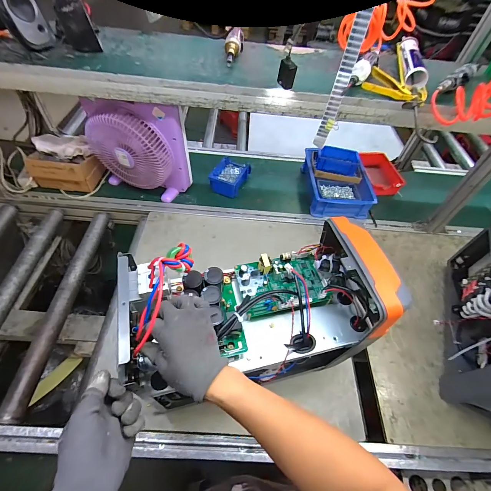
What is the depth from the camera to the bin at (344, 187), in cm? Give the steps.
Edge pixels: (305, 181), (370, 181)
Actual span across the view: about 23.7 cm
Span in the image = 370 - 305 = 65 px
Focal length: about 280 px
Distance = focal length * actual span / span in the image = 280 * 23.7 / 65 = 102.1 cm
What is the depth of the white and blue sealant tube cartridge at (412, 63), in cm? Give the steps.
Edge pixels: (412, 36), (415, 88)
Actual span across the view: about 13.8 cm
Span in the image = sqrt((415 - 412)^2 + (88 - 36)^2) = 52 px
Distance = focal length * actual span / span in the image = 280 * 13.8 / 52 = 74.3 cm
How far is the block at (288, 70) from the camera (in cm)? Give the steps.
Edge pixels: (290, 56), (282, 88)
Actual span across the view: about 7.0 cm
Span in the image = sqrt((290 - 282)^2 + (88 - 56)^2) = 33 px
Distance = focal length * actual span / span in the image = 280 * 7.0 / 33 = 59.4 cm
